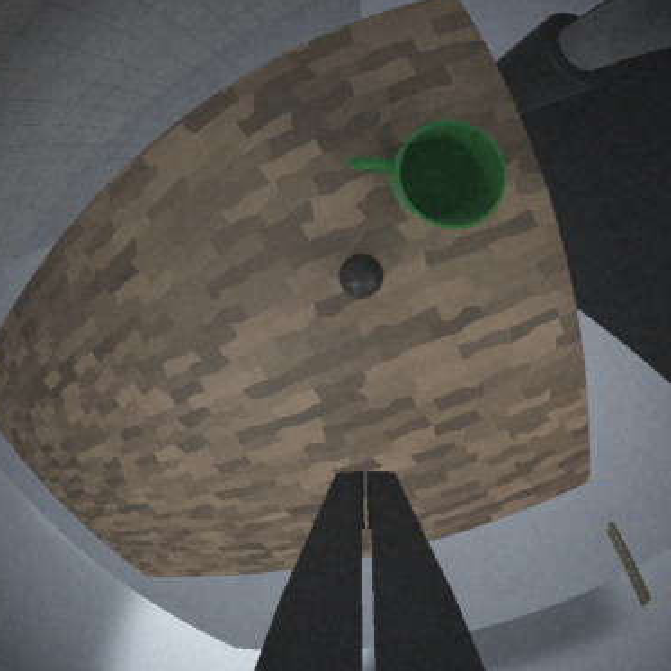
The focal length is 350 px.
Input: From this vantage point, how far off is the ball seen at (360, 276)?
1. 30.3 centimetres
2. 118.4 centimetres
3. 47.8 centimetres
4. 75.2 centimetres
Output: 1. 30.3 centimetres
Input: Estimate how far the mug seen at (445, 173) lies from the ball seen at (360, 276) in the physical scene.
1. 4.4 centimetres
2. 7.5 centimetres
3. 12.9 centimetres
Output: 3. 12.9 centimetres
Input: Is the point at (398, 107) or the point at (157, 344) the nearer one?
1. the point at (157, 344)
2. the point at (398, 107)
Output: 2. the point at (398, 107)
